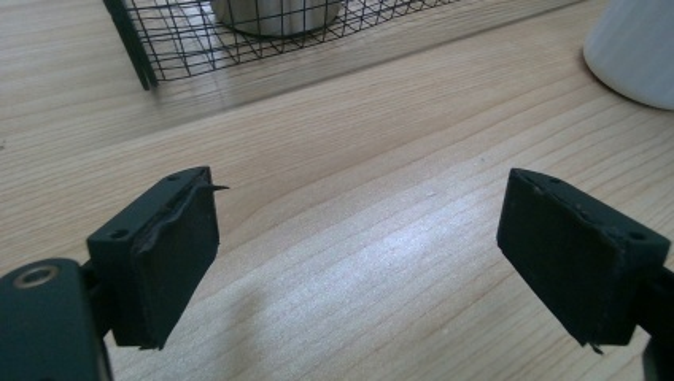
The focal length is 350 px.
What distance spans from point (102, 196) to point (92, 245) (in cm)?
9.9

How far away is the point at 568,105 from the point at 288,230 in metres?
0.17

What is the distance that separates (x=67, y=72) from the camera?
0.19 metres

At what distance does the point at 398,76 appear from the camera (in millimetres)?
200

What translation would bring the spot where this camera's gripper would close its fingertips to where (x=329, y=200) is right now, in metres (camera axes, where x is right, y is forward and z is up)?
(-0.008, 0.042, -0.009)

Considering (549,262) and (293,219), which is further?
(293,219)

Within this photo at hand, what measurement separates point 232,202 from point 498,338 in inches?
4.53

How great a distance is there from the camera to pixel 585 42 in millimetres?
219

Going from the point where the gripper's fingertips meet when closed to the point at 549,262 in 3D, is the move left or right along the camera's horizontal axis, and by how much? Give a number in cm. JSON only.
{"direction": "right", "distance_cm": 4.5}

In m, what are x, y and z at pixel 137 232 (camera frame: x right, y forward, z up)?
(-0.037, 0.064, -0.008)

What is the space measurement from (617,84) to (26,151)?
1.026ft

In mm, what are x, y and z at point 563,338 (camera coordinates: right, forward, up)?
(82, 123, -53)

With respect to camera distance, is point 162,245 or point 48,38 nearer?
point 162,245

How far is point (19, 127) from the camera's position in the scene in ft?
0.53

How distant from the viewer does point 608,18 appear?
197 millimetres

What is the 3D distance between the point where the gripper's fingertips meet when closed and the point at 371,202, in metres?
0.05

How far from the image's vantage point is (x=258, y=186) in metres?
0.15

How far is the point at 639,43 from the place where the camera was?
182mm

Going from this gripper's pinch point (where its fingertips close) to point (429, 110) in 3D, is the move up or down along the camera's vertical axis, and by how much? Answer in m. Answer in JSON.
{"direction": "up", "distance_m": 0.039}

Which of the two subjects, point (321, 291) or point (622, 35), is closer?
point (321, 291)

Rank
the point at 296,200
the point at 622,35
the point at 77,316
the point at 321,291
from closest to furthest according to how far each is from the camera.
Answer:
1. the point at 77,316
2. the point at 321,291
3. the point at 296,200
4. the point at 622,35

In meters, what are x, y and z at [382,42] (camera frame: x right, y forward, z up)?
(0.029, 0.219, 0.095)

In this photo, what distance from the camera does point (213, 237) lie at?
0.09 m

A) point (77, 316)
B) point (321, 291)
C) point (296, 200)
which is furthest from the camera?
point (296, 200)

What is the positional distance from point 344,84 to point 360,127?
0.03 meters

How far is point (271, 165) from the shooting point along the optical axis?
0.520 feet

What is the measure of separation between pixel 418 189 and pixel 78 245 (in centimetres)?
14.0
